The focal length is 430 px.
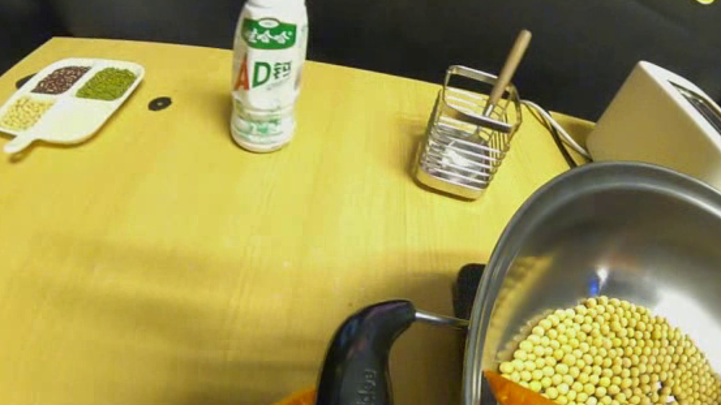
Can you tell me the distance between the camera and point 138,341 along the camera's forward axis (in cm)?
24.3

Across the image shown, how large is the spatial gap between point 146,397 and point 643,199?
33.5cm

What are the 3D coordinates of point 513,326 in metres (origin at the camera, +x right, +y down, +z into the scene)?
(0.078, 0.075, 0.199)

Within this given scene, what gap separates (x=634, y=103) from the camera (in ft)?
1.39

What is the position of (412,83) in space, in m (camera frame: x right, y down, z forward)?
(0.072, -0.193, 0.571)

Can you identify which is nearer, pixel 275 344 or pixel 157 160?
pixel 275 344

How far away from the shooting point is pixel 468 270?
0.27m

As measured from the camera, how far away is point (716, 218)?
194 millimetres

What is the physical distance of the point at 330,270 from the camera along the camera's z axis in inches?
12.64

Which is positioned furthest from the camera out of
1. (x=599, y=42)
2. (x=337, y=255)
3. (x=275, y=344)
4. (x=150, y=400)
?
(x=599, y=42)

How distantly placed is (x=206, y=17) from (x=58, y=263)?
1.588 feet

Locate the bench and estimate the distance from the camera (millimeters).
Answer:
(94, 288), 263 millimeters

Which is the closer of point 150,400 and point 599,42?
point 150,400

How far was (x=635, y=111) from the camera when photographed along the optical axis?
42.0cm

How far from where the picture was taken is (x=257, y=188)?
0.37 meters

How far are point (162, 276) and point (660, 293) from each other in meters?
0.36

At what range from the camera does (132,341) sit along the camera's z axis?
0.794ft

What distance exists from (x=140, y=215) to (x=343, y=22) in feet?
1.48

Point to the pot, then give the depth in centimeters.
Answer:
[655,301], 22.2 centimeters
